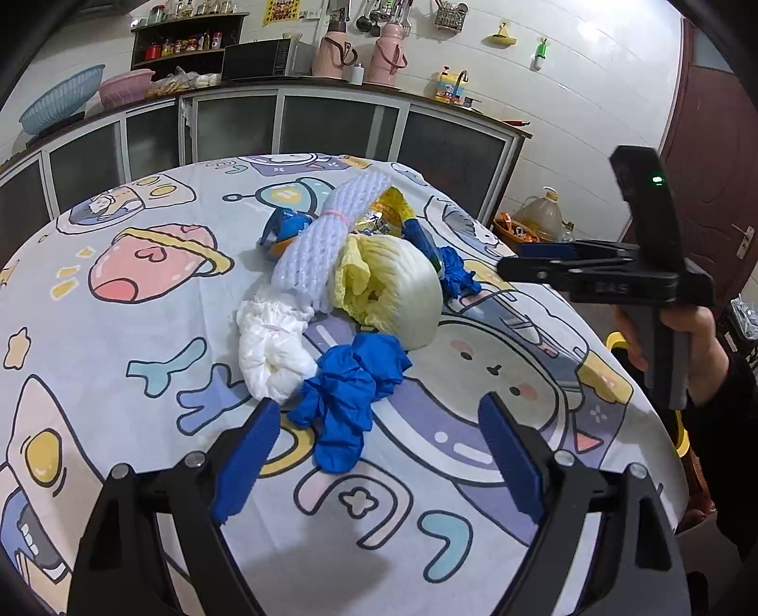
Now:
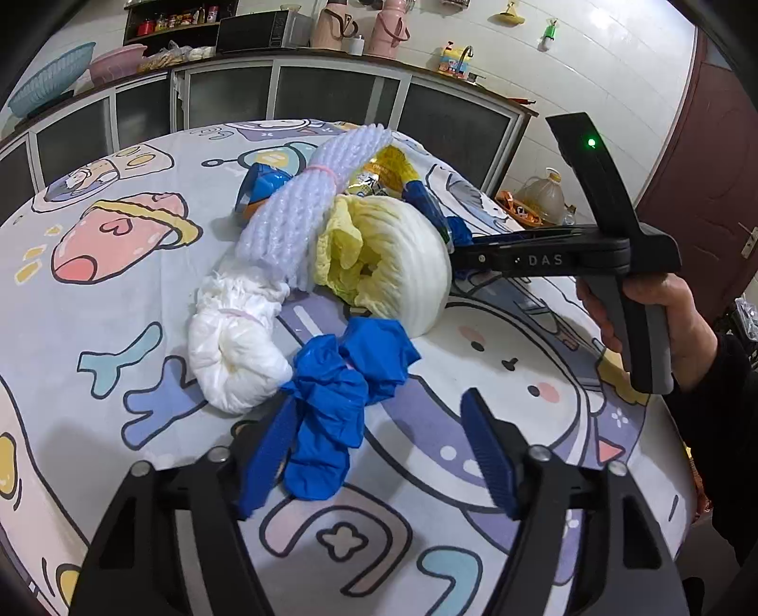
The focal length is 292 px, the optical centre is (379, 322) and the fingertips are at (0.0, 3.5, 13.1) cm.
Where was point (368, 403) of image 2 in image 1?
[374, 398]
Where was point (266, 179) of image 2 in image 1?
[290, 222]
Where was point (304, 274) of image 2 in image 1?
[325, 299]
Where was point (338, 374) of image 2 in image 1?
[353, 373]
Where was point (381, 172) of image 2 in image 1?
[383, 210]
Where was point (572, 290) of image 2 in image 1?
[560, 307]
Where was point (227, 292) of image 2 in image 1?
[267, 312]
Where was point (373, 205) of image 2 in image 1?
[377, 243]
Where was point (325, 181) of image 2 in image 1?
[339, 224]
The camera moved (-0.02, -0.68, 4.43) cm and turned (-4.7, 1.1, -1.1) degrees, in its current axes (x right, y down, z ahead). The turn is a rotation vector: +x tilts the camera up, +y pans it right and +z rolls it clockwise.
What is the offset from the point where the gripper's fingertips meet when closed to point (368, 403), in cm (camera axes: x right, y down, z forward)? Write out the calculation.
Match in image 1: (374, 398)
Lens distortion: small
With the camera's turn undone = (374, 398) rotated by (4.7, -1.1, 1.1) degrees = (367, 373)
Parallax in y = 373 - 403 = -30 px
Pixels from centre = 373 - 322 = 51 px
Depth = (focal length · move down - pixels from centre · move ahead) / parallax = (292 · (-0.68) - 51 · 4.43) / (-30) = (-198.56 - 225.93) / (-30) = -424.49 / (-30) = 14.1 cm
Right of the camera ≈ -0.5 cm
Down from the camera ≈ 4.1 cm
From the fingertips = (right, down, depth) - fingertips = (-0.5, 4.1, 14.1) - (0.0, 3.5, 13.1) = (-0.5, 0.6, 1.0) cm
Would closing now pinch that exact spot? maybe
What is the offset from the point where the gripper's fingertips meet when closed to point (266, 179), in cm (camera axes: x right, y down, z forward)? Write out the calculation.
Match in image 1: (290, 222)
Lens distortion: too large to triangulate
Depth ≈ 16.0 cm
Right of the camera ≈ -7.2 cm
Down from the camera ≈ -9.1 cm
From the fingertips = (right, down, depth) - fingertips = (-7.2, -9.1, 16.0) - (0.0, 3.5, 13.1) = (-7.2, -12.6, 2.9) cm
Would closing now pinch that exact spot? no
